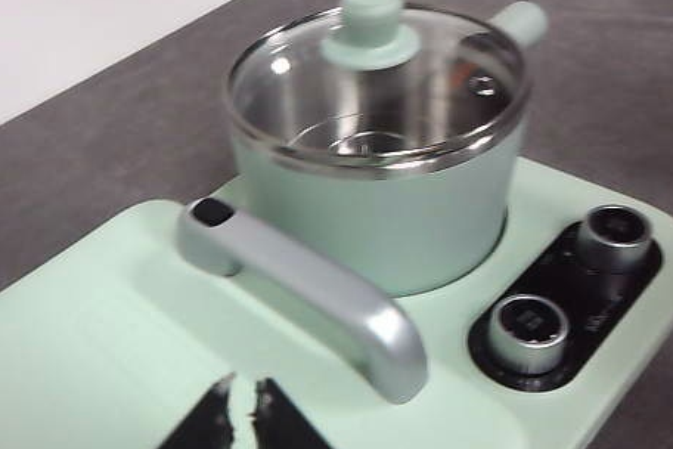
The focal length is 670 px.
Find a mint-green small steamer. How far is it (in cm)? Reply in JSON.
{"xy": [381, 197], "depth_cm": 31.3}
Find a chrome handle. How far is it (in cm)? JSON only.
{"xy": [307, 293], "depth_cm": 27.8}
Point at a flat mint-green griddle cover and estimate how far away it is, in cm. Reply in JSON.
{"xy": [132, 375], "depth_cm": 30.9}
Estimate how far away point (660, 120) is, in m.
0.524
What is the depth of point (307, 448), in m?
0.093
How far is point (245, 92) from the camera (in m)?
0.382
